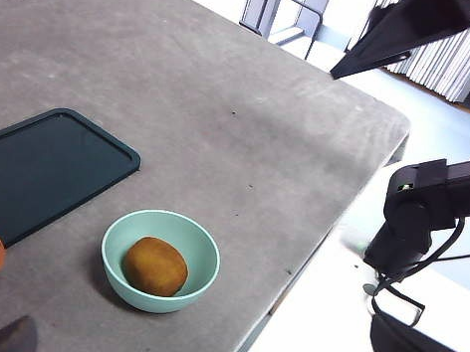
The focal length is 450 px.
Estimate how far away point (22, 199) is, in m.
0.53
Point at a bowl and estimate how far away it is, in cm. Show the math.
Pixel: (179, 231)
Edge pixels: (160, 210), (160, 312)
Apparent size = 312 - 210 = 102 px
Real size: about 11.4 cm
Depth = focal length * real size / apparent size = 450 * 11.4 / 102 = 50.3 cm
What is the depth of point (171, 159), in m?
0.67
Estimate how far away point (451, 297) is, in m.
0.59
